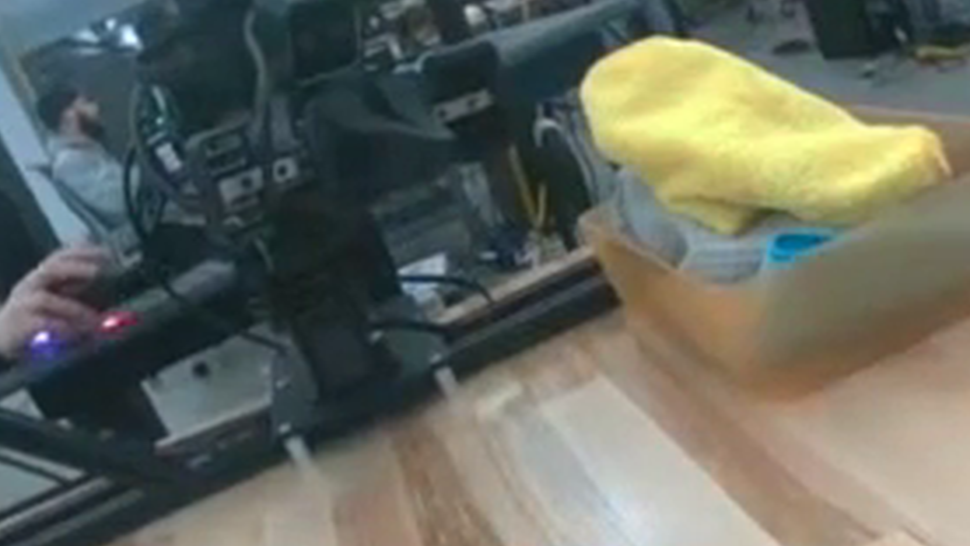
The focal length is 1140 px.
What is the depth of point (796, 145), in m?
0.570
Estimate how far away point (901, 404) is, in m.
0.498
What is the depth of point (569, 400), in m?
0.654
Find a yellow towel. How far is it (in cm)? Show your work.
Position in the image: (747, 148)
Opposite edges: (581, 89), (886, 204)
Size in pixels = sqrt((886 - 581)^2 + (204 - 89)^2) = 326 px
Physical size: about 17.2 cm
Depth = focal length * physical size / size in pixels = 1140 * 17.2 / 326 = 60.1 cm
